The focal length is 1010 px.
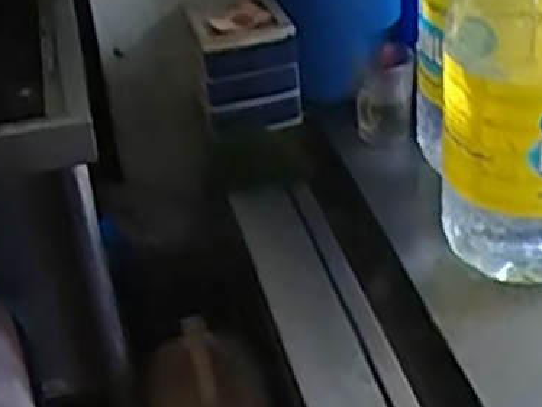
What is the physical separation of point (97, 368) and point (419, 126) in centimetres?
57.5

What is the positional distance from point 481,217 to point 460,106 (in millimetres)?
136

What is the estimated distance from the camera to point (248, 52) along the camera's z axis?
1.542 metres

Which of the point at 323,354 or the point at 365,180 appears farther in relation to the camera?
the point at 365,180

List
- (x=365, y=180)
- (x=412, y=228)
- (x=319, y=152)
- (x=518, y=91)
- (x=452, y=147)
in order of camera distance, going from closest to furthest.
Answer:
(x=518, y=91)
(x=452, y=147)
(x=412, y=228)
(x=365, y=180)
(x=319, y=152)

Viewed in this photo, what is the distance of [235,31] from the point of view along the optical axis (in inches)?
62.49

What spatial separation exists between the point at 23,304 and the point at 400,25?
74.5 cm

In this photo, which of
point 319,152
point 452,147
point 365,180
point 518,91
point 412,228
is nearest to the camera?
point 518,91

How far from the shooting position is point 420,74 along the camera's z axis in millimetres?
1427

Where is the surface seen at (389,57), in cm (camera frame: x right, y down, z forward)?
(19.0, -23.6, 161.3)

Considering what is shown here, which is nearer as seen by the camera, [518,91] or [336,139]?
[518,91]

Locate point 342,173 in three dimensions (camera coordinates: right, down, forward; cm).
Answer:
(12.3, -5.2, 172.1)

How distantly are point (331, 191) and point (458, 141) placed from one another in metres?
0.570

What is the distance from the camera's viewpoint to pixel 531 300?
1.207 metres

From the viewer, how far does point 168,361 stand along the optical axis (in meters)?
1.565

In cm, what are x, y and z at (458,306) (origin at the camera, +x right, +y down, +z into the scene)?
(22.6, 12.4, 121.6)

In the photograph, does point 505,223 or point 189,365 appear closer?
point 505,223

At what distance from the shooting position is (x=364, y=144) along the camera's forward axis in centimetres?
153.1

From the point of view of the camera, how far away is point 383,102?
59.08 inches

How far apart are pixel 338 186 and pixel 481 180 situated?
606mm

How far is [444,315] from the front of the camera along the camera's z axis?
120.4cm

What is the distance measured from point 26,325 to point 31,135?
287 millimetres

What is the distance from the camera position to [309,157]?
169.8 cm
